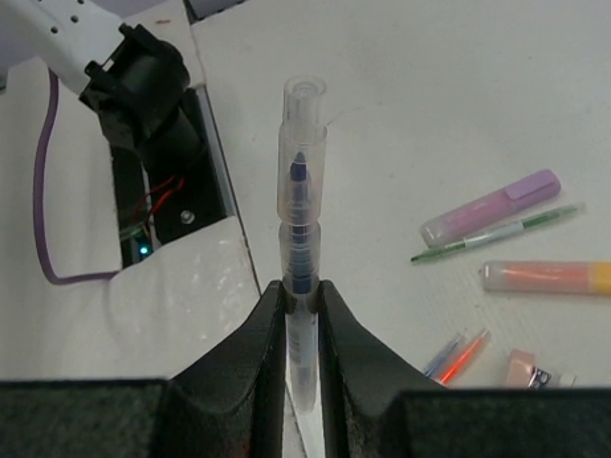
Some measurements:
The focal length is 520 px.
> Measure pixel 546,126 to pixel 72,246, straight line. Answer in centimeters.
47.7
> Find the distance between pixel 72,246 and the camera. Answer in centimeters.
53.6
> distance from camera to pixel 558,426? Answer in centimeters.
3.2
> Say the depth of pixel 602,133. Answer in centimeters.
44.7
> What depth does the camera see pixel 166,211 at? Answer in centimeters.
51.8
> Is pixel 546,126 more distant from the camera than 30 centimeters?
Yes
